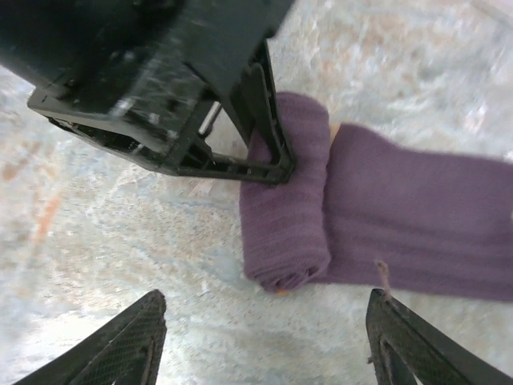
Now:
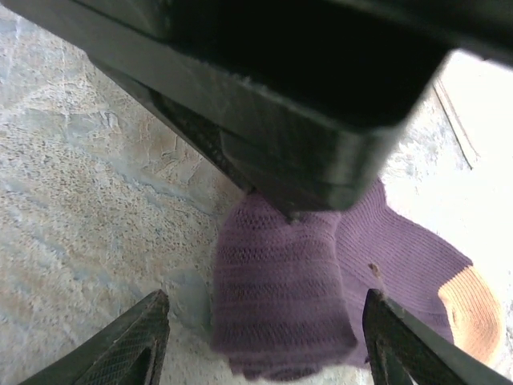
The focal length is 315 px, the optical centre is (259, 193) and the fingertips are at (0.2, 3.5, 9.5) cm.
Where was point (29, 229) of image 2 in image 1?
[130, 243]
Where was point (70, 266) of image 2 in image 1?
[152, 257]
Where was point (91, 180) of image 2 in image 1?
[153, 210]
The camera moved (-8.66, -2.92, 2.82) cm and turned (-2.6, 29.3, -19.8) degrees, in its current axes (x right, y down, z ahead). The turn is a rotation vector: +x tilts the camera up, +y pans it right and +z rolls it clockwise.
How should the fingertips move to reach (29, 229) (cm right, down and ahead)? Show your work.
In image 1: (130, 243)
Lens distortion: small
Corrected for the turn = (130, 243) rotated by (2.6, -29.3, 19.8) degrees = (-147, 143)
Disparity in x = -147 − 29 = -176 px
Pixels from centre = -147 − 259 = -406 px
Depth = (focal length × move right − pixels from centre × move ahead) / disparity = (315 × (-8.66) − (-406) × 2.82) / (-176) = (-2727.9 − (-1144.92)) / (-176) = -1582.98 / (-176) = 9.0 cm
Right of the camera = (x − centre x) × depth / focal length = (29 − 259) × 9.0 / 315 = -6.6 cm
Down from the camera = (y − centre y) × depth / focal length = (229 − 193) × 9.0 / 315 = 1.0 cm
From the fingertips = (right, down, depth) − fingertips = (-6.6, 1.0, 9.0) − (0.2, 3.5, 9.5) = (-6.8, -2.5, -0.5) cm
Would closing now pinch that exact spot? no
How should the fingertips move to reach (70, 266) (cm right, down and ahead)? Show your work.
In image 1: (152, 257)
Lens distortion: small
Corrected for the turn = (152, 257) rotated by (2.6, -29.3, 19.8) degrees = (-110, 174)
Disparity in x = -110 − 70 = -180 px
Pixels from centre = -110 − 259 = -369 px
Depth = (focal length × move right − pixels from centre × move ahead) / disparity = (315 × (-8.66) − (-369) × 2.82) / (-180) = (-2727.9 − (-1040.58)) / (-180) = -1687.32 / (-180) = 9.4 cm
Right of the camera = (x − centre x) × depth / focal length = (70 − 259) × 9.4 / 315 = -5.6 cm
Down from the camera = (y − centre y) × depth / focal length = (266 − 193) × 9.4 / 315 = 2.2 cm
From the fingertips = (right, down, depth) − fingertips = (-5.6, 2.2, 9.4) − (0.2, 3.5, 9.5) = (-5.8, -1.3, -0.1) cm
Would closing now pinch that exact spot? no
